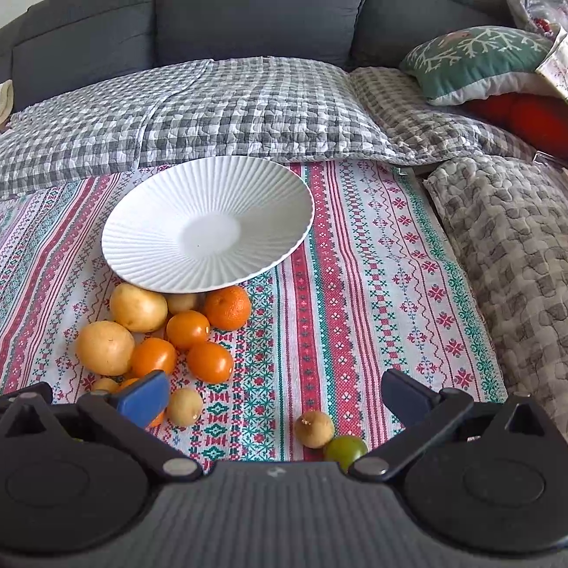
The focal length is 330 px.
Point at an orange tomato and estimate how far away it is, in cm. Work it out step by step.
Position in the image: (210, 361)
Opposite edges: (188, 352), (232, 372)
Apparent size = sqrt((232 - 188)^2 + (372 - 352)^2) = 48 px
Actual size ≈ 3.6 cm
Depth = focal length * actual size / apparent size = 330 * 3.6 / 48 = 24.8 cm
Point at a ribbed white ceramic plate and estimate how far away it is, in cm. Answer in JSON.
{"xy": [208, 223], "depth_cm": 34.5}
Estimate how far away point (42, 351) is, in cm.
25.2
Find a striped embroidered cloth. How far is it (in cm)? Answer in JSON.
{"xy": [373, 294], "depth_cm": 27.8}
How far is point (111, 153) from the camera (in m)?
0.414
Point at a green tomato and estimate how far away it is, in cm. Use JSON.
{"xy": [344, 450], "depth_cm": 18.7}
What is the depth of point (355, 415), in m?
0.222
